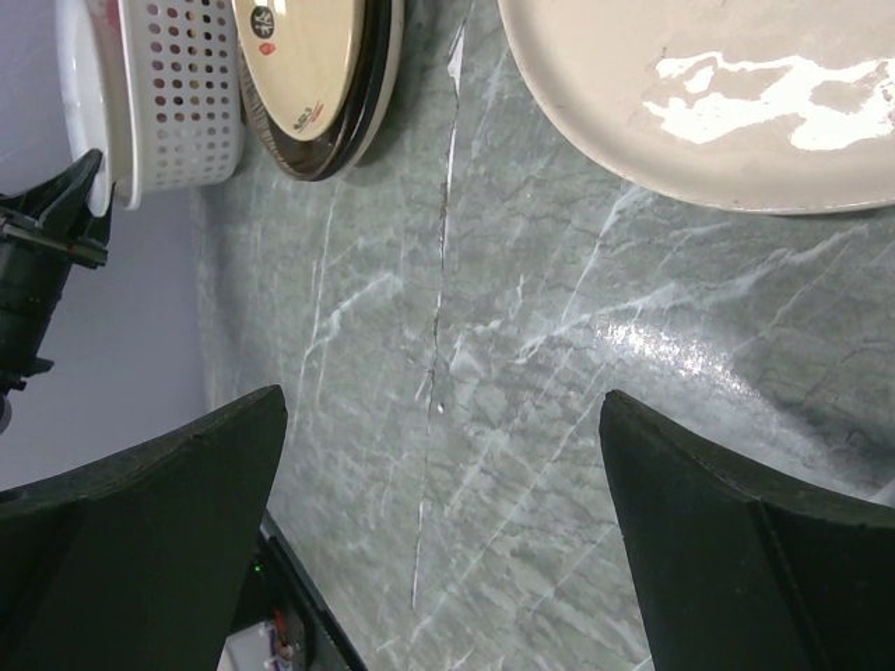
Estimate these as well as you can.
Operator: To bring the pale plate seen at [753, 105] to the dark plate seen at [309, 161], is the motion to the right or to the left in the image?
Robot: left
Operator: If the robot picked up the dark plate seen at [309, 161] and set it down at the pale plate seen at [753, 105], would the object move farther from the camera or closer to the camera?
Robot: closer
